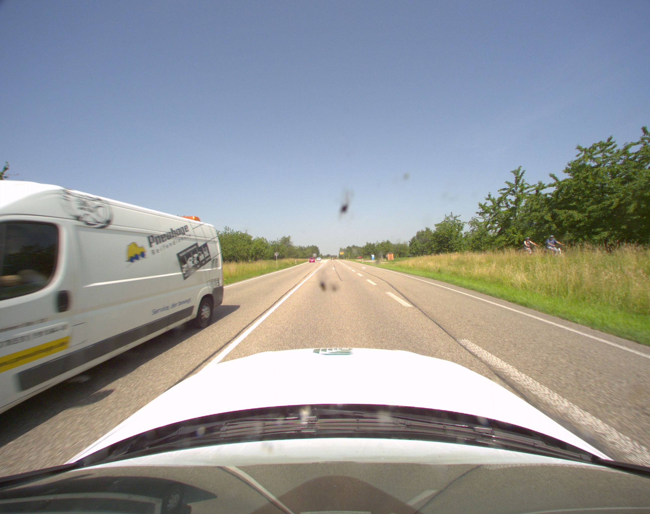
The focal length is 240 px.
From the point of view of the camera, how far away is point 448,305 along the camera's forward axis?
24.0 ft

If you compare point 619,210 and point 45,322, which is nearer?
point 45,322

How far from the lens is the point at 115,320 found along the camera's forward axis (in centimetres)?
316

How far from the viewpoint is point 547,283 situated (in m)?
9.17

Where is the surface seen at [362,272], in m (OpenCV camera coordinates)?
(3.17, 1.63, 23.05)

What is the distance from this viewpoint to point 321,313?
6.80 meters

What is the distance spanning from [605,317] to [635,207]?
57.9ft

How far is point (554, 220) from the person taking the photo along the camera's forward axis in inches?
734

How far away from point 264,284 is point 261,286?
156 centimetres

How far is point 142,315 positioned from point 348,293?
7682 millimetres

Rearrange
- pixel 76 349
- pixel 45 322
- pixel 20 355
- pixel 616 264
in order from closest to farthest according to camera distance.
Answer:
pixel 20 355 → pixel 45 322 → pixel 76 349 → pixel 616 264

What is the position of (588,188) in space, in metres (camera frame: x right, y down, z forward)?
(17.58, -4.49, 16.49)

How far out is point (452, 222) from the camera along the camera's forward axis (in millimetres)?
42301

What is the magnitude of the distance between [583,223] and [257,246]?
161ft

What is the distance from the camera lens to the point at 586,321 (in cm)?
511

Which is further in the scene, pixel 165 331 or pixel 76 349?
pixel 165 331

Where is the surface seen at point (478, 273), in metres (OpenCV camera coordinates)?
(8.76, 1.02, 14.30)

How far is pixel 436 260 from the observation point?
76.5 feet

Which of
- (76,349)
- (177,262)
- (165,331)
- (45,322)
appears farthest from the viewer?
(177,262)

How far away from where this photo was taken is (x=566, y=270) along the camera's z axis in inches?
363

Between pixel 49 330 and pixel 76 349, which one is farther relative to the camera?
pixel 76 349

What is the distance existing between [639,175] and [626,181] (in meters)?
0.98

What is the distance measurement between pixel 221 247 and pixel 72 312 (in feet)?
12.9
